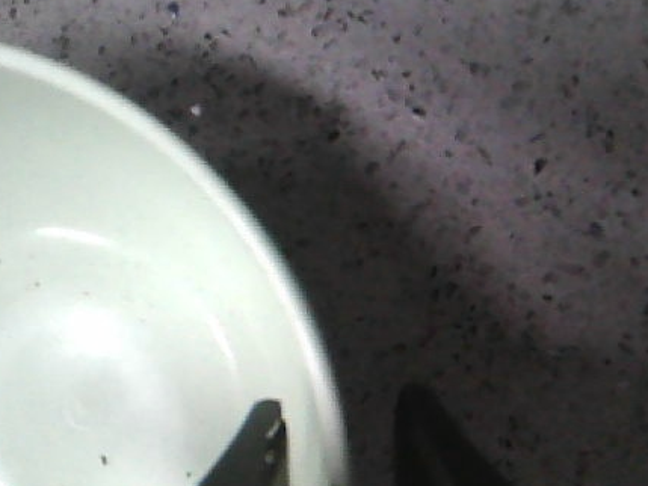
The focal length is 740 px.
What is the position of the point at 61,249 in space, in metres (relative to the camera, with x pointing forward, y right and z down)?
(0.150, -0.053, 0.001)

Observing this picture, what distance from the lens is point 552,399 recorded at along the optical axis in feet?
0.481

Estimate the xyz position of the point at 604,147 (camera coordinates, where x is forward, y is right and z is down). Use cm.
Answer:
(14.4, 5.5, -1.9)

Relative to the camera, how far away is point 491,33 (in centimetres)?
14.8

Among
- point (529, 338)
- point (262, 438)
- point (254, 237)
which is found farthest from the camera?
point (529, 338)

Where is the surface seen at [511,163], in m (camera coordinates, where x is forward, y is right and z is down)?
(0.147, 0.037, -0.016)

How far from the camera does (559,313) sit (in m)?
0.146

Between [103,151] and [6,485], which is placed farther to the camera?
[6,485]

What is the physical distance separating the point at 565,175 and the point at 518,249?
0.67 inches

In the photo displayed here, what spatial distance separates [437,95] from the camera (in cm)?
15.0

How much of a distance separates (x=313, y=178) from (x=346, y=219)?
1.1 centimetres

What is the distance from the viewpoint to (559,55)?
0.146 meters

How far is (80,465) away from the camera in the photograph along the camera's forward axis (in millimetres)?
155

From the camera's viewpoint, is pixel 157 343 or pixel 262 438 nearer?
pixel 262 438

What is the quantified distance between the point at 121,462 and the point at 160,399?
0.016 metres

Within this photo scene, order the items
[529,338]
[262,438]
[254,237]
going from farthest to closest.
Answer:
[529,338] → [254,237] → [262,438]

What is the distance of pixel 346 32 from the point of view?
0.153m

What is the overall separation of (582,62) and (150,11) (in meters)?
0.090

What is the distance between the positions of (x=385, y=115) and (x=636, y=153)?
4.9cm

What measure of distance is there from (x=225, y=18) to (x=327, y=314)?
66mm

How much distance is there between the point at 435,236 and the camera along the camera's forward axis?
15.0 centimetres

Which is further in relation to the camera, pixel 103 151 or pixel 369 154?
pixel 369 154

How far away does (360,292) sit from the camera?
0.153 metres
